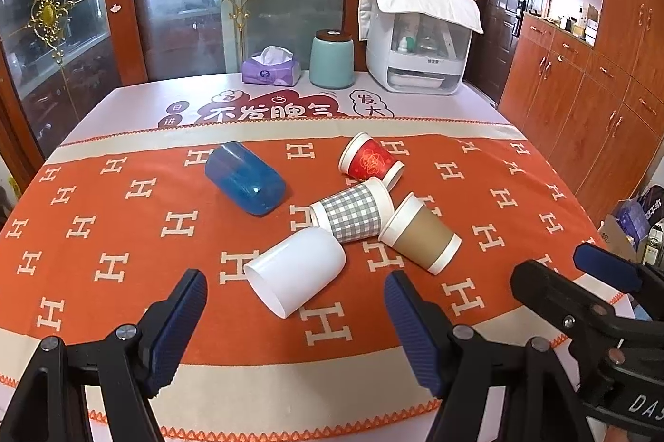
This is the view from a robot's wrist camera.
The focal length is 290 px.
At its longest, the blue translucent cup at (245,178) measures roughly 4.8 inches.
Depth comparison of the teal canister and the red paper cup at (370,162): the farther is the teal canister.
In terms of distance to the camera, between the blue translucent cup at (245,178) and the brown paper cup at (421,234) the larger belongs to the blue translucent cup.
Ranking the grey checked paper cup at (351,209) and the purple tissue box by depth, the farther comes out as the purple tissue box.
